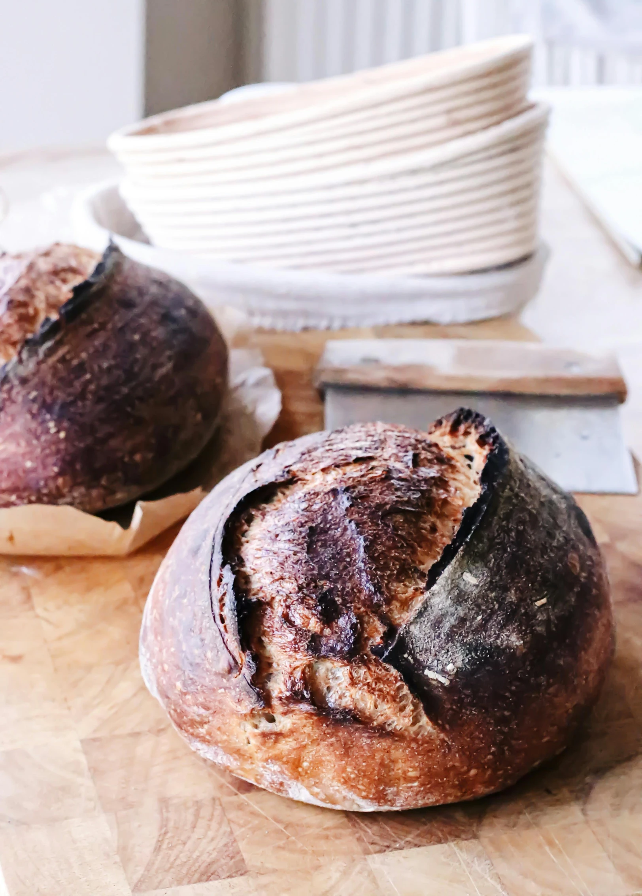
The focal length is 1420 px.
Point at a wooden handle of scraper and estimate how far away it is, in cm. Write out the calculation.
Position in the image: (469, 368)
Endpoints: (321, 360), (620, 374)
Span in pixels = sqrt((620 - 321)^2 + (374 - 360)^2) = 299 px
Real span: about 15.7 cm
Distance = focal length * real span / span in pixels = 1420 * 15.7 / 299 = 74.6 cm
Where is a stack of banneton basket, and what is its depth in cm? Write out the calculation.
Position in the image: (353, 168)
Endpoints: (124, 190), (540, 150)
Span in pixels = sqrt((540 - 124)^2 + (190 - 150)^2) = 418 px
Real span: about 23.9 cm
Distance = focal length * real span / span in pixels = 1420 * 23.9 / 418 = 81.2 cm
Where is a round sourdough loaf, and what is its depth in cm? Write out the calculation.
Position in the image: (381, 617)
Endpoints: (141, 646), (607, 589)
Span in pixels = sqrt((607 - 141)^2 + (646 - 589)^2) = 469 px
Real span: about 17.8 cm
Distance = focal length * real span / span in pixels = 1420 * 17.8 / 469 = 53.9 cm
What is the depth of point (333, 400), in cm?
74.1
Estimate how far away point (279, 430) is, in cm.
74.4
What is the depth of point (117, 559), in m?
0.658
